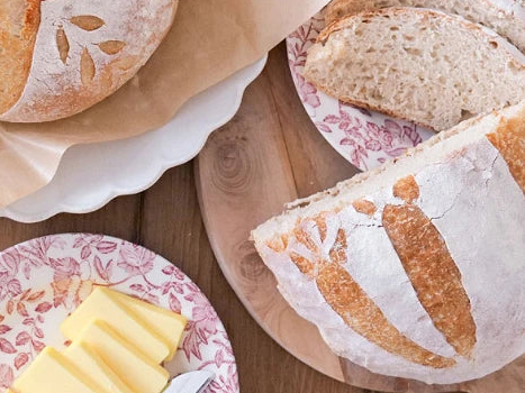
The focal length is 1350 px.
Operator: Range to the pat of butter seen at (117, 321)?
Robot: 31 inches
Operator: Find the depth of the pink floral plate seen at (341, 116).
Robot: 32 inches
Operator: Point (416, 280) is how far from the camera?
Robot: 30 inches
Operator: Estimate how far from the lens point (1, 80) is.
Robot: 29 inches
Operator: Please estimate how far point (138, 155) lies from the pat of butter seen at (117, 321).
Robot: 4 inches
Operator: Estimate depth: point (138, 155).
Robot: 30 inches
